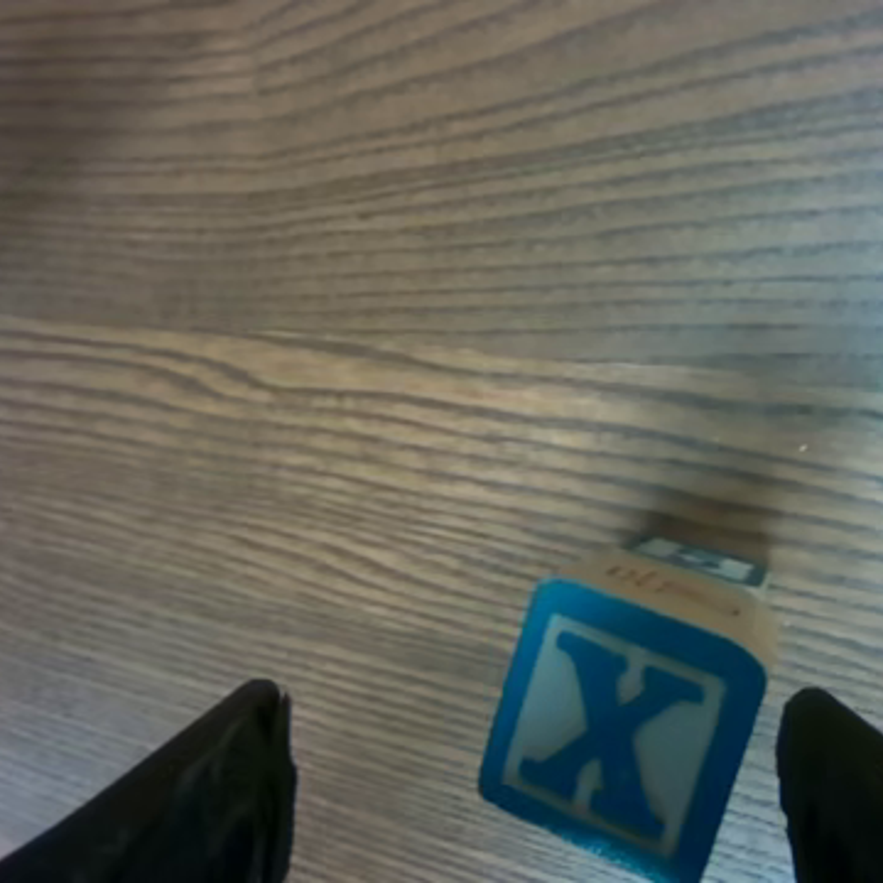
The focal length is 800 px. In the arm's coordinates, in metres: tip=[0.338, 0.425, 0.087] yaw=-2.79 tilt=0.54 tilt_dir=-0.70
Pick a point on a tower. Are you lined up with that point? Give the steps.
Tower: pixel (621, 732)
Where the gripper would land: (552, 730)
Error right in the picture: about 0.009 m
Error up in the picture: about 0.001 m
Picture right, in the arm's axes = (cos(yaw), sin(yaw)) = (cos(-2.79), sin(-2.79)) = (-0.939, -0.344)
Picture up, in the arm's axes = (-sin(yaw), cos(yaw)) = (0.344, -0.939)
Move = error right * picture right + error up * picture up = 0.009 * (-0.939, -0.344) + 0.001 * (0.344, -0.939) = (-0.008, -0.004) m
Target = tip + move = (0.338, 0.425) + (-0.008, -0.004) = (0.330, 0.421) m
Length of the move = sqrt((-0.008)^2 + (-0.004)^2) = 0.009 m
Lined up (within 0.02 m)? 0.009 < 0.02, so yes
